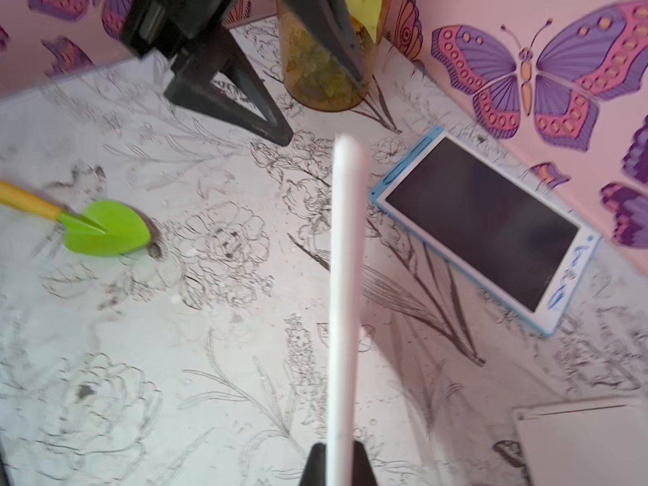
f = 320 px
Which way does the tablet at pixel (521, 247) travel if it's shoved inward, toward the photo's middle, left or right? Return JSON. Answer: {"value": "left"}
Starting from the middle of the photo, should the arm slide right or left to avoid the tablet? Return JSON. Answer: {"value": "left"}
